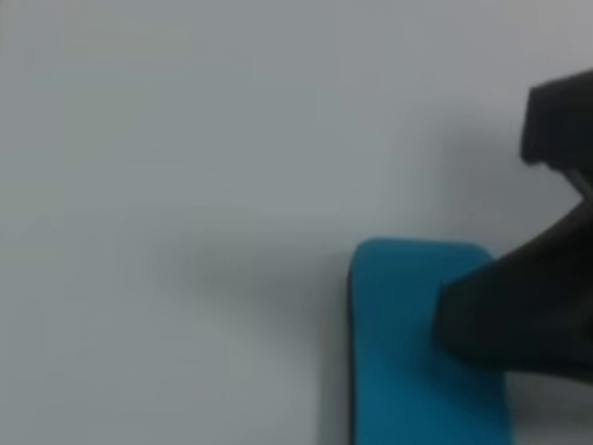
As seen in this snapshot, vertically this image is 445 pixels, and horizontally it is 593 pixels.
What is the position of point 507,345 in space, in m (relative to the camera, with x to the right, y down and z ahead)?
(0.061, 0.036, 0.351)

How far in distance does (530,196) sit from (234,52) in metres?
0.124

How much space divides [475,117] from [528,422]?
0.124 metres

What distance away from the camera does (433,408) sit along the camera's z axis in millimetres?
370

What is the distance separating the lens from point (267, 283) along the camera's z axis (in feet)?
1.333

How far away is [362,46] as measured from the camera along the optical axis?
1.559 feet

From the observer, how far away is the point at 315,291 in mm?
407

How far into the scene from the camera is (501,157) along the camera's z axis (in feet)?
1.468

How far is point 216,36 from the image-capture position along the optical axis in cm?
47.1

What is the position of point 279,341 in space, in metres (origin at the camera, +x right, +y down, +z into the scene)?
(-0.005, 0.039, 0.392)

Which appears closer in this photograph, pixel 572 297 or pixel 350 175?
pixel 572 297

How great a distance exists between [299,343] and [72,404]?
7.8 centimetres

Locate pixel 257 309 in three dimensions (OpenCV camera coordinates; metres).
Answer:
(-0.013, 0.029, 0.399)

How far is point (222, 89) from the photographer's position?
1.494 feet

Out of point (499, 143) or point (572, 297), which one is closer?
point (572, 297)

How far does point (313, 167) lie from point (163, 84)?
0.220ft

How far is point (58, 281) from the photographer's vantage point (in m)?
0.395

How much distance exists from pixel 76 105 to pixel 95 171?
0.032 metres

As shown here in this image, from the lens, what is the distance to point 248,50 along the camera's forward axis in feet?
1.536

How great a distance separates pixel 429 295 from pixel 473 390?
0.039 meters
